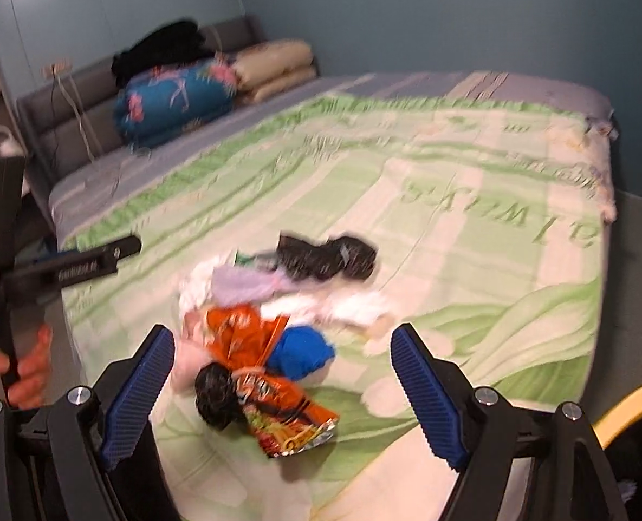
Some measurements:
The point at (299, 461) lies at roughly 0.248 m from the camera.
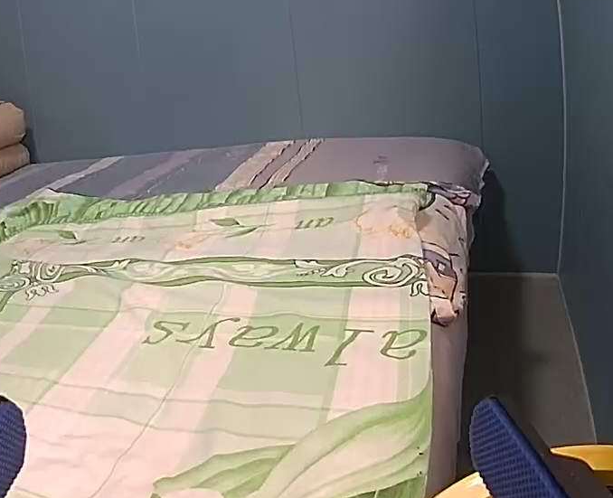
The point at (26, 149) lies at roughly 2.207 m from the camera.
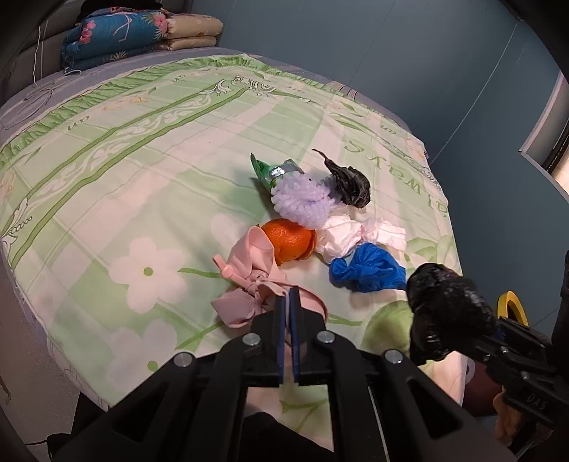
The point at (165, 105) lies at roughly 0.361 m from the camera.
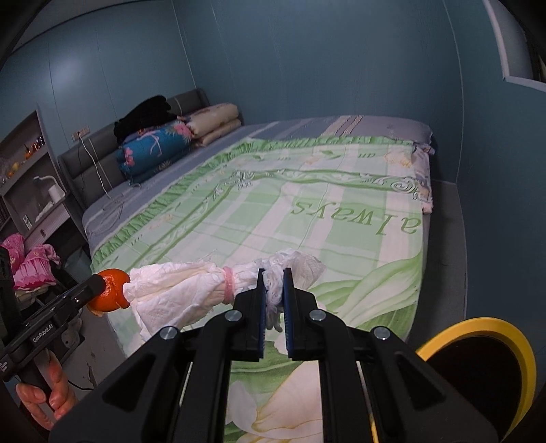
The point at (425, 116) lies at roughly 1.080 m from the camera.
